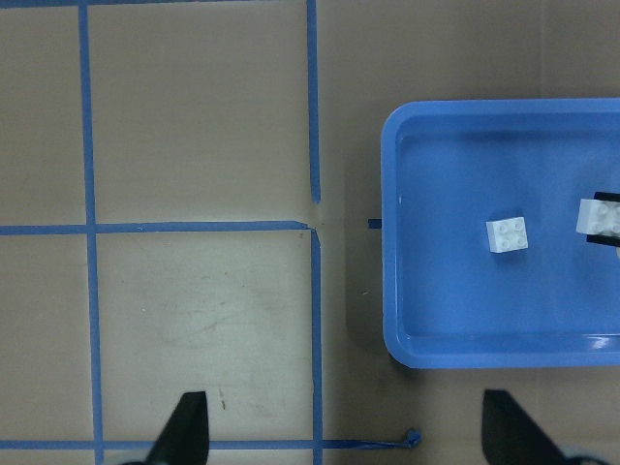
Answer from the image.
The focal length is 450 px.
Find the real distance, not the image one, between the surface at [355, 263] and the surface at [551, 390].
Approx. 9.9 inches.
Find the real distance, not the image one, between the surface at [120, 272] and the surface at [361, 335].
Approx. 10.6 inches.
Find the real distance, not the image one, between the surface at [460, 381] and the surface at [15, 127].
Approx. 21.8 inches.
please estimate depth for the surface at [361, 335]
Approx. 19.1 inches.
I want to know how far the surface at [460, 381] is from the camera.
Approx. 19.1 inches.
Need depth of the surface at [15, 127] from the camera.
Approx. 19.0 inches.
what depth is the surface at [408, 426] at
Approx. 19.2 inches.
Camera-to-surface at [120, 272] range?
Approx. 19.2 inches.
